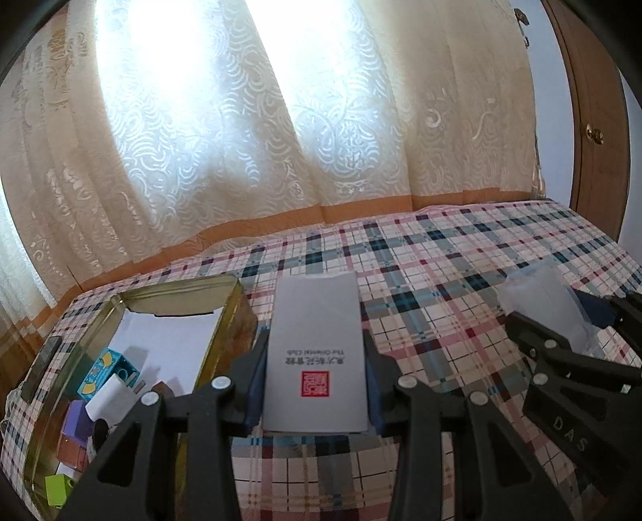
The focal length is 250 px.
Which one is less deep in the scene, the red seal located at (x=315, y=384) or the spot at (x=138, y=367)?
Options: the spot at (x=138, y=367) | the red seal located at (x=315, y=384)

the red seal located at (x=315, y=384)

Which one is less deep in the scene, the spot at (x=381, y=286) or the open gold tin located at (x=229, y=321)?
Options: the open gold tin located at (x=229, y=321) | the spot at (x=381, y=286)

the open gold tin located at (x=229, y=321)

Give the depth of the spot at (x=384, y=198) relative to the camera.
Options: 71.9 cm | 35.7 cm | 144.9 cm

35.7 cm

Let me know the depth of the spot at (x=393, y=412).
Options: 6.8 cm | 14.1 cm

6.8 cm

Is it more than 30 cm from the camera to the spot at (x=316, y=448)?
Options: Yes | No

No

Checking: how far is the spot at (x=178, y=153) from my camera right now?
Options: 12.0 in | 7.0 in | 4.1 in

12.0 in

